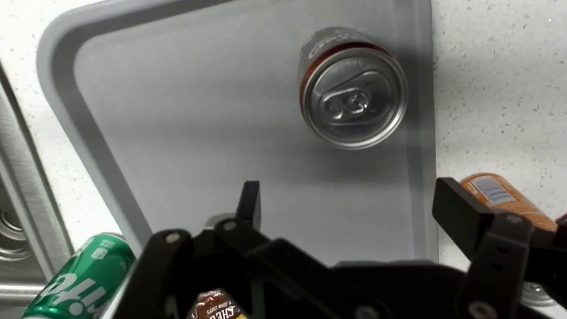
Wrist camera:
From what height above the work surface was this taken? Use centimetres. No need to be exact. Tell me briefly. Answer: The lens's height over the work surface is 27cm.
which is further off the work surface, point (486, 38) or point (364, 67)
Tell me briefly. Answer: Of point (486, 38) and point (364, 67), point (364, 67) is higher.
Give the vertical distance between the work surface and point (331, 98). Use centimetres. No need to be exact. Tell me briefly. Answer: Point (331, 98) is 11cm above the work surface.
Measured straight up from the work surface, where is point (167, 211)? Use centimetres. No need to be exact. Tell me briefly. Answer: Relative to the work surface, the height of point (167, 211) is 0cm.
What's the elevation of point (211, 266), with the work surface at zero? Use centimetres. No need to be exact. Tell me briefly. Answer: Measured up from the work surface, point (211, 266) is at 19cm.
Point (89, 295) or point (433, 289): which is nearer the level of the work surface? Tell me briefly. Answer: The one that's lower is point (89, 295).
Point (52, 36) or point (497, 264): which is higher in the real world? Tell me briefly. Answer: Of point (52, 36) and point (497, 264), point (497, 264) is higher.
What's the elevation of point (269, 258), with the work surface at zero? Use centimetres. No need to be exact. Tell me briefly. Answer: Measured up from the work surface, point (269, 258) is at 20cm.
